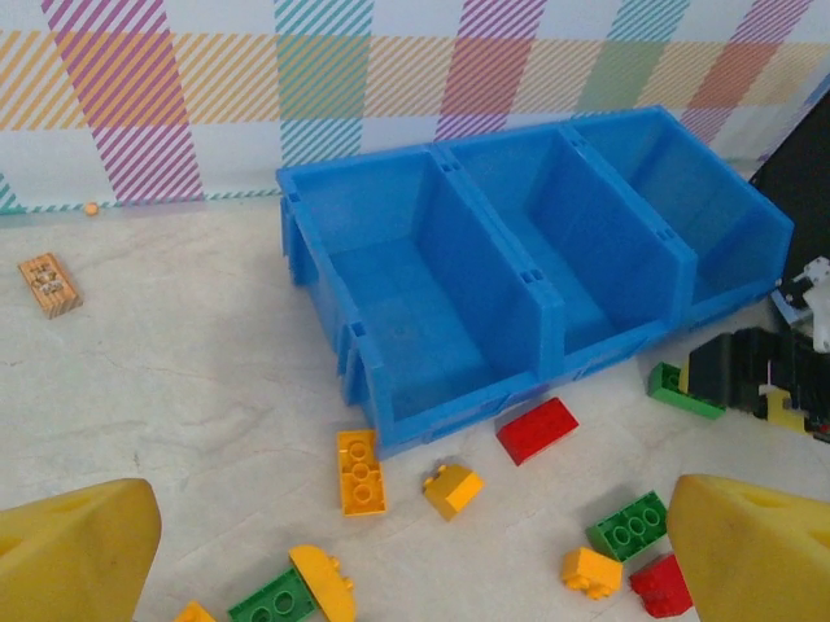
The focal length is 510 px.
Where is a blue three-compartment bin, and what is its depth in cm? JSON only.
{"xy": [480, 271], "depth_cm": 43.9}
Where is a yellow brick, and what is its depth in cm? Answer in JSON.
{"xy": [592, 573], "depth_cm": 35.6}
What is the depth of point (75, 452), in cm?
37.6
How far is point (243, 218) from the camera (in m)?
0.537
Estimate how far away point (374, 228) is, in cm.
51.8
